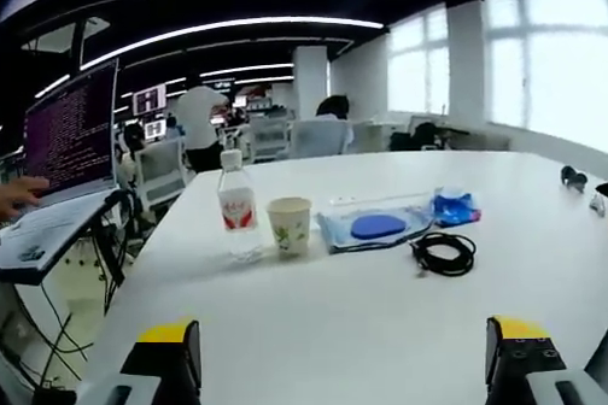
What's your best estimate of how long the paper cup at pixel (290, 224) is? 10.2 centimetres
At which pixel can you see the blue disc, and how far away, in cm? (375, 226), 48.1 centimetres
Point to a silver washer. silver washer not found
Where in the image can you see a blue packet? (452, 207)
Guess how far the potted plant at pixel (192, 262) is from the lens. not found
